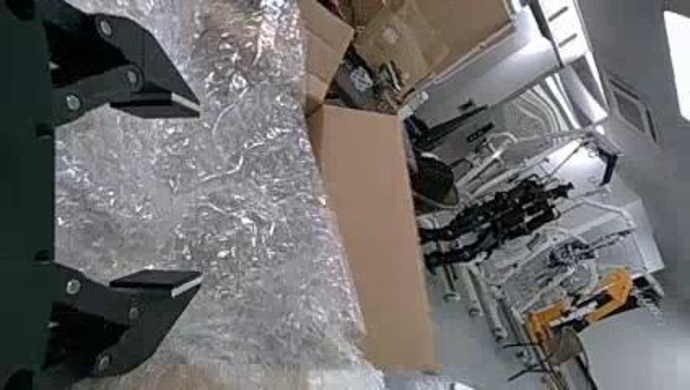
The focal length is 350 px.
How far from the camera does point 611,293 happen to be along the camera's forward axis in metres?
4.84

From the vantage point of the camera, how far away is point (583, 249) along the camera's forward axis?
3.50 meters

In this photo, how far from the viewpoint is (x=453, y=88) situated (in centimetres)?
523.5

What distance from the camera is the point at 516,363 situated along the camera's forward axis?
3979 mm

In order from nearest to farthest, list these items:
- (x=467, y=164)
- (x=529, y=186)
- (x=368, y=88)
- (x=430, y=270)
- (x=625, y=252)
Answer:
(x=368, y=88), (x=529, y=186), (x=430, y=270), (x=467, y=164), (x=625, y=252)

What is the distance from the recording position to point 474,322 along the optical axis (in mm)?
3473

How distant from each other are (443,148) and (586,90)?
229.3 centimetres

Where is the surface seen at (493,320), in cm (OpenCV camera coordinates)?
(160.5, 142.3, 392.1)

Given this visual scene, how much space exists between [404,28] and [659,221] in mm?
6122

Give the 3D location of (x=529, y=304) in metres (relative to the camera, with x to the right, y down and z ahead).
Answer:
(2.434, 1.508, 4.754)

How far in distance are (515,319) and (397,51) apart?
4.42 metres

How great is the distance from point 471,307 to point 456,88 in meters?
3.21

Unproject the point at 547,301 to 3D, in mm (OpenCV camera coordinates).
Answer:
(2694, 1473, 4781)

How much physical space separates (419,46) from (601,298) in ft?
16.91

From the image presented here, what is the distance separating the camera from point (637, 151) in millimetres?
4901

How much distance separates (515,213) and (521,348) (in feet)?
7.33

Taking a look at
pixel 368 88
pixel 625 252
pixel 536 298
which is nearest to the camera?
pixel 368 88

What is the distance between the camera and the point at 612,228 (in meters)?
5.30

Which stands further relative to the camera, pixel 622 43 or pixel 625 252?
pixel 625 252

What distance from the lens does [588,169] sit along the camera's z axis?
477.8cm

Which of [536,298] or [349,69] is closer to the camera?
[349,69]

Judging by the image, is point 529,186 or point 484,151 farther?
point 484,151

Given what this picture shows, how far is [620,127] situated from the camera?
4.92 meters
